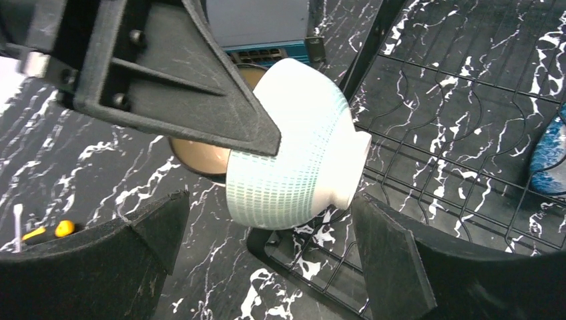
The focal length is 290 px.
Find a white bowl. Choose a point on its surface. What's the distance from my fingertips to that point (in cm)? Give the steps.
Where the fingertips would meet: pixel (268, 197), depth ≈ 14.9 cm
White bowl: pixel (300, 160), depth ≈ 14.0 cm
Ahead = object depth − fingertip depth = 14.0 − 14.9 = -0.9 cm
Right of the fingertips ≈ 1.6 cm
Down from the fingertips ≈ -1.9 cm
Total distance = √(ahead² + right² + down²) = √((-0.9)² + 1.6² + (-1.9)²) = 2.6 cm
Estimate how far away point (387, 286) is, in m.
0.10
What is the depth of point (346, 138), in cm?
15.3
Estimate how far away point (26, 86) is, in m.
0.52
